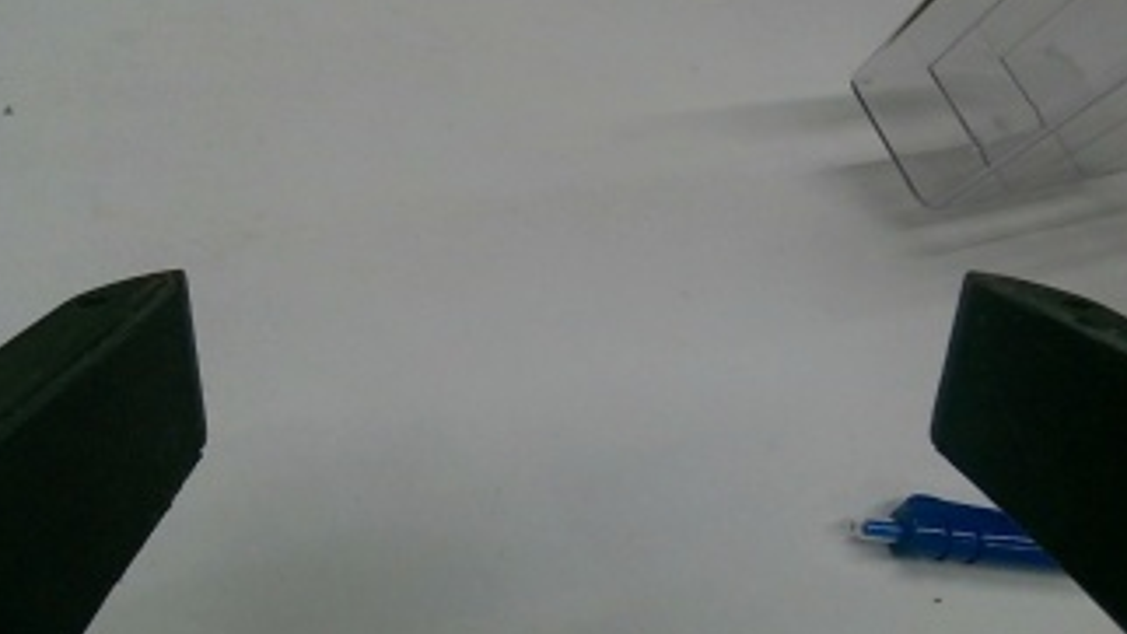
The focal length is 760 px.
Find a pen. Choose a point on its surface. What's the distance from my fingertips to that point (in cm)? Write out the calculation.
Where the fingertips would meet: pixel (583, 341), depth ~ 11.4 cm
Pen: pixel (957, 541), depth ~ 18.6 cm
Forward = object depth - fingertip depth = 18.6 - 11.4 = 7.2 cm
Right of the fingertips ~ 9.9 cm
Down from the fingertips ~ 5.4 cm
Total distance = sqrt(forward**2 + right**2 + down**2) = sqrt(7.2**2 + 9.9**2 + 5.4**2) = 13.4 cm
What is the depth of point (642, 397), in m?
0.21
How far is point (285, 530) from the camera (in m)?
0.17
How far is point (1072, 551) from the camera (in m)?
0.08
